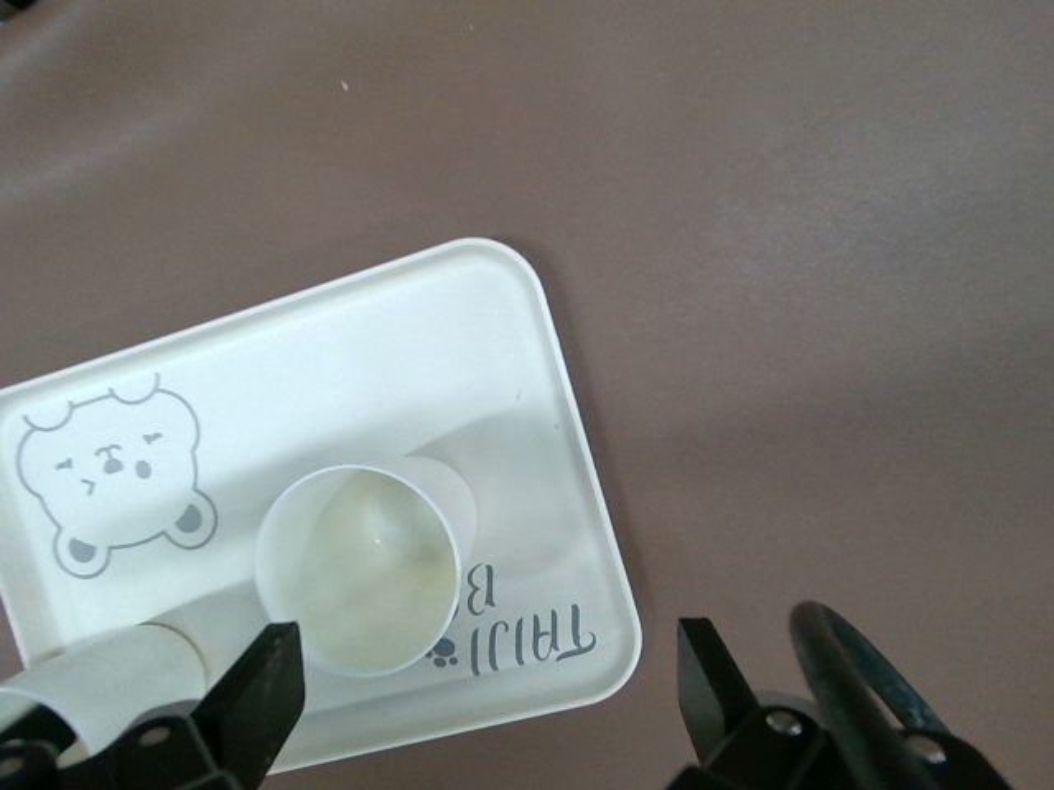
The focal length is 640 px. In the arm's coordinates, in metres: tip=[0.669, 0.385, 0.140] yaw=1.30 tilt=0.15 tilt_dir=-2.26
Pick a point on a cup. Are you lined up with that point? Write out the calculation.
Cup: at (364, 543)
Spot straight below the gripper: (545, 508)
Error right in the picture ≈ -0.087 m
Error up in the picture ≈ -0.018 m
Picture right, in the arm's axes = (cos(yaw), sin(yaw)) = (cos(1.30), sin(1.30)) = (0.267, 0.964)
Picture up, in the arm's axes = (-sin(yaw), cos(yaw)) = (-0.964, 0.267)
Move = error right × picture right + error up × picture up = -0.087 × (0.267, 0.964) + (-0.018) × (-0.964, 0.267) = (-0.006, -0.089) m
Goal = tip + move = (0.669, 0.385) + (-0.006, -0.089) = (0.663, 0.296) m
Distance to move = √((-0.006)² + (-0.089)²) = 0.089 m
Lined up (within 0.02 m)? 0.089 ≥ 0.02, so no
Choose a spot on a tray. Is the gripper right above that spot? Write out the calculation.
Tray: at (149, 456)
Spot straight below the gripper: (545, 508)
Error right in the picture ≈ -0.201 m
Error up in the picture ≈ 0.023 m
Picture right, in the arm's axes = (cos(yaw), sin(yaw)) = (cos(1.30), sin(1.30)) = (0.267, 0.964)
Picture up, in the arm's axes = (-sin(yaw), cos(yaw)) = (-0.964, 0.267)
Move = error right × picture right + error up × picture up = -0.201 × (0.267, 0.964) + 0.023 × (-0.964, 0.267) = (-0.076, -0.188) m
Goal = tip + move = (0.669, 0.385) + (-0.076, -0.188) = (0.593, 0.197) m
Distance to move = √((-0.076)² + (-0.188)²) = 0.203 m
Lined up (within 0.02 m)? 0.203 ≥ 0.02, so no
